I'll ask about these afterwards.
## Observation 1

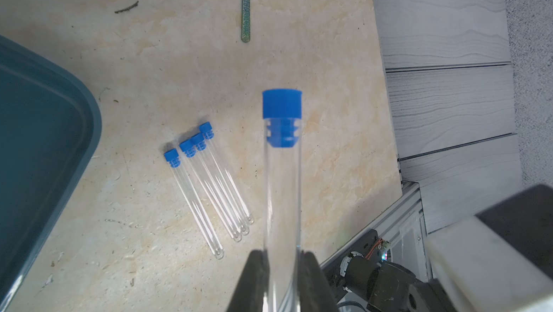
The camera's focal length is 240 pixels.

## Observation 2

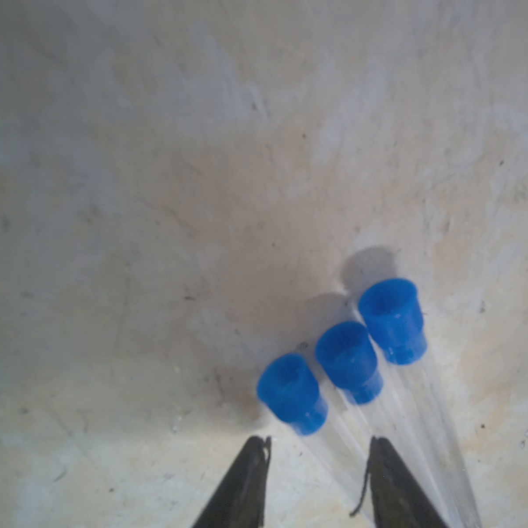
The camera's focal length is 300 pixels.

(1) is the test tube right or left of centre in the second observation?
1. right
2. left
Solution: 1
